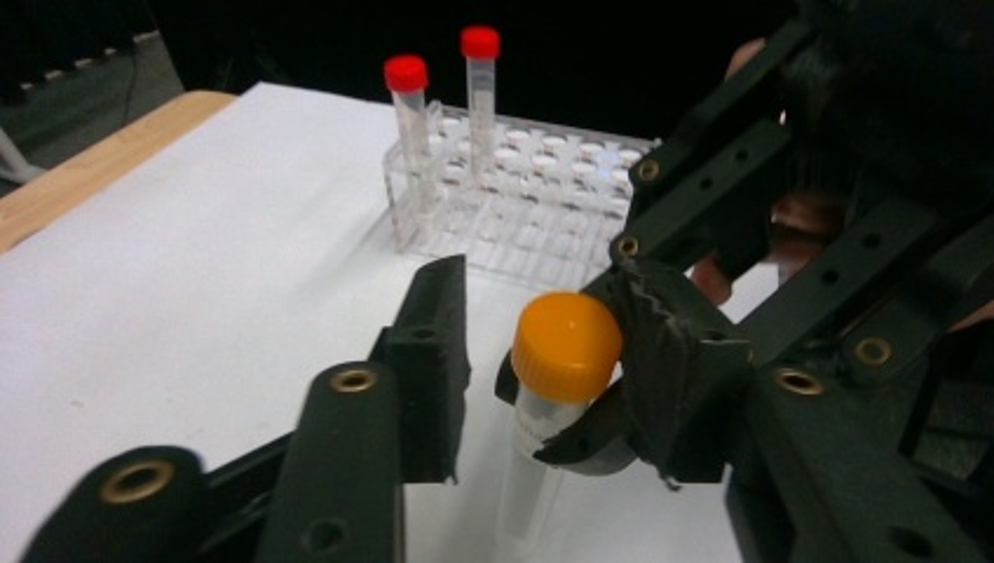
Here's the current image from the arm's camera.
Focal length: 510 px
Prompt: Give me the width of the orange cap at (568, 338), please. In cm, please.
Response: 2.0

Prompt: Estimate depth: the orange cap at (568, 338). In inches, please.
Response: 3.9

